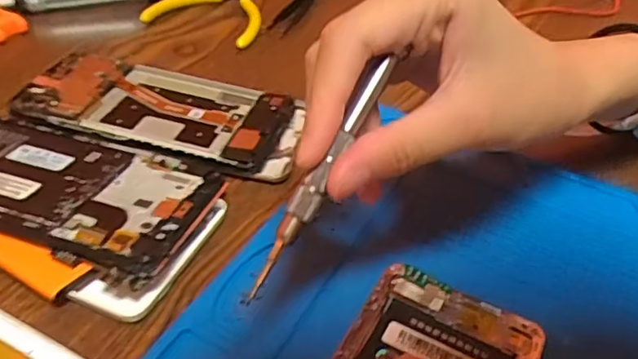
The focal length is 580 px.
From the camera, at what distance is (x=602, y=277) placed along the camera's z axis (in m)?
0.275

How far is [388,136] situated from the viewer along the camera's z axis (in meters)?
0.194

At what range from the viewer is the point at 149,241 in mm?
248

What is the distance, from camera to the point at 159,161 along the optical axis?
295 millimetres

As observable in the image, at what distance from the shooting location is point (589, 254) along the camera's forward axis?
11.28 inches

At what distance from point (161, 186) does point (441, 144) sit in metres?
0.143

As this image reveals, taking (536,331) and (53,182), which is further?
(53,182)

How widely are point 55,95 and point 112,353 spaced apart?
0.174m

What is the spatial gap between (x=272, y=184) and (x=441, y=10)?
0.472 feet

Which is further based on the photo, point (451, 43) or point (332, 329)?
point (332, 329)

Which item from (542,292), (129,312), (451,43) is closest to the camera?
(451,43)

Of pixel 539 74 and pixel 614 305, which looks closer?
pixel 539 74

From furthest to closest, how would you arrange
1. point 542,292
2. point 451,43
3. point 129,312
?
point 542,292 → point 129,312 → point 451,43

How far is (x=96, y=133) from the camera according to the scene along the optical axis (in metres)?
0.315

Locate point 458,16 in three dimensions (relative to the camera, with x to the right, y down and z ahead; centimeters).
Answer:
(4.7, -5.4, 19.5)

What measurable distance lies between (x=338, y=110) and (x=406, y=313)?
0.098 m

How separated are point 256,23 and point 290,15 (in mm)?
34

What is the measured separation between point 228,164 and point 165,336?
0.101 metres

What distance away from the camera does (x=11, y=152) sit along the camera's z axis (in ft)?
0.965

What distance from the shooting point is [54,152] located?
0.975 ft

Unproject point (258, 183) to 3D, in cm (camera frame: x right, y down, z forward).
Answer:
(-3.2, 0.2, 30.7)

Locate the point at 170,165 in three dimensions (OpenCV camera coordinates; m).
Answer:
(-0.075, -0.007, 0.293)

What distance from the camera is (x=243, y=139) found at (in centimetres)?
31.2
